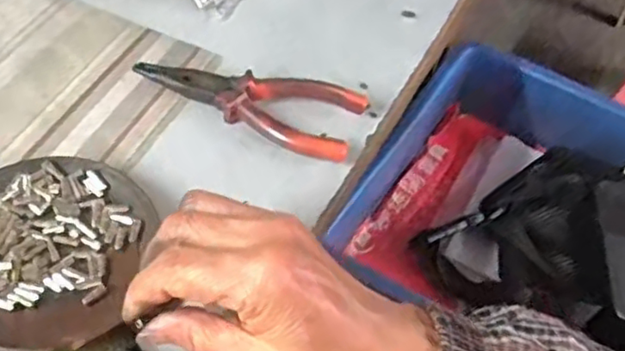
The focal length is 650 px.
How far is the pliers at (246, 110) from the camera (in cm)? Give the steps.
Edges: (132, 69), (368, 109)
Real span parallel to the image plane ~ 15.2 cm
Span in pixels = sqrt((368 - 132)**2 + (109 - 69)**2) = 239 px
Distance = focal length * real span / span in pixels = 650 * 15.2 / 239 = 41.3 cm
